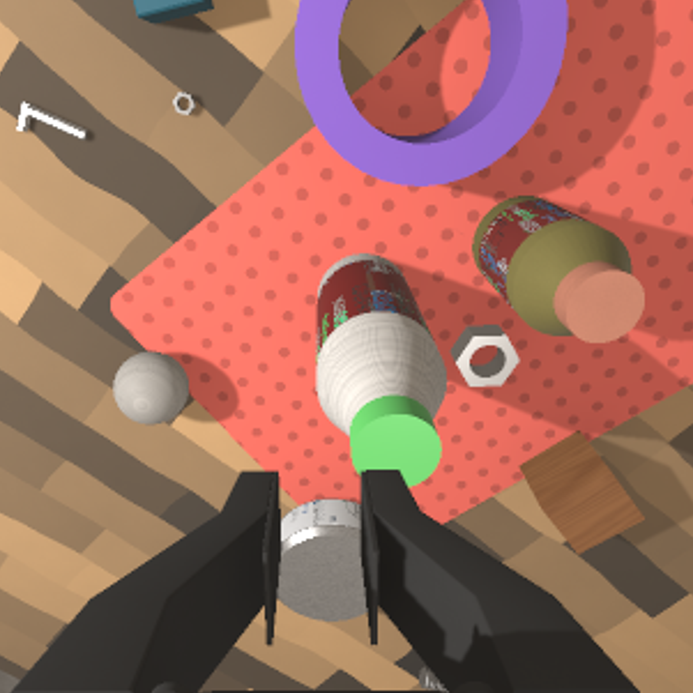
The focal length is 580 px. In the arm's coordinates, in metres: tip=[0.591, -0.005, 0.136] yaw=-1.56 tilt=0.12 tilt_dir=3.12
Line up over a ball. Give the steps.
Ball: pixel (150, 387)
Where the gripper would land: (319, 261)
Gap right in the image ≈ -0.094 m
Gap up in the image ≈ -0.059 m
Image right, in the arm's axes = (cos(yaw), sin(yaw)) = (cos(-1.56), sin(-1.56)) = (0.011, -1.000)
Image up, in the arm's axes = (-sin(yaw), cos(yaw)) = (1.000, 0.011)
Move = gap right · image right + gap up · image up = -0.094 · (0.011, -1.000) + (-0.059) · (1.000, 0.011) = (-0.060, 0.093) m
Goal = tip + move = (0.591, -0.005) + (-0.060, 0.093) = (0.531, 0.088) m
Length of the move = √((-0.060)² + 0.093²) = 0.111 m
Lined up before moving (within 0.02 m)? 0.111 ≥ 0.02, so no
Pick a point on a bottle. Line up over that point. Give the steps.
Bottle: pixel (378, 367)
Where the gripper would land: (319, 261)
Gap right in the image ≈ 0.022 m
Gap up in the image ≈ -0.005 m
Image right, in the arm's axes = (cos(yaw), sin(yaw)) = (cos(-1.56), sin(-1.56)) = (0.011, -1.000)
Image up, in the arm's axes = (-sin(yaw), cos(yaw)) = (1.000, 0.011)
Move = gap right · image right + gap up · image up = 0.022 · (0.011, -1.000) + (-0.005) · (1.000, 0.011) = (-0.005, -0.022) m
Goal = tip + move = (0.591, -0.005) + (-0.005, -0.022) = (0.586, -0.027) m
Length of the move = √((-0.005)² + (-0.022)²) = 0.023 m
Lined up before moving (within 0.02 m)? 0.023 ≥ 0.02, so no
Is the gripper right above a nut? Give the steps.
Nut: pixel (489, 369)
Where the gripper would land: (319, 261)
Gap right in the image ≈ 0.101 m
Gap up in the image ≈ -0.066 m
Image right, in the arm's axes = (cos(yaw), sin(yaw)) = (cos(-1.56), sin(-1.56)) = (0.011, -1.000)
Image up, in the arm's axes = (-sin(yaw), cos(yaw)) = (1.000, 0.011)
Move = gap right · image right + gap up · image up = 0.101 · (0.011, -1.000) + (-0.066) · (1.000, 0.011) = (-0.065, -0.102) m
Goal = tip + move = (0.591, -0.005) + (-0.065, -0.102) = (0.526, -0.107) m
Length of the move = √((-0.065)² + (-0.102)²) = 0.121 m
Lined up (within 0.02 m)? 0.121 ≥ 0.02, so no
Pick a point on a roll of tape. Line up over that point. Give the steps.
Roll of tape: pixel (516, 42)
Where the gripper would land: (319, 261)
Gap right in the image ≈ 0.086 m
Gap up in the image ≈ 0.104 m
Image right, in the arm's axes = (cos(yaw), sin(yaw)) = (cos(-1.56), sin(-1.56)) = (0.011, -1.000)
Image up, in the arm's axes = (-sin(yaw), cos(yaw)) = (1.000, 0.011)
Move = gap right · image right + gap up · image up = 0.086 · (0.011, -1.000) + 0.104 · (1.000, 0.011) = (0.105, -0.085) m
Goal = tip + move = (0.591, -0.005) + (0.105, -0.085) = (0.696, -0.090) m
Length of the move = √(0.105² + (-0.085)²) = 0.135 m
Lined up before moving (within 0.02 m)? 0.135 ≥ 0.02, so no
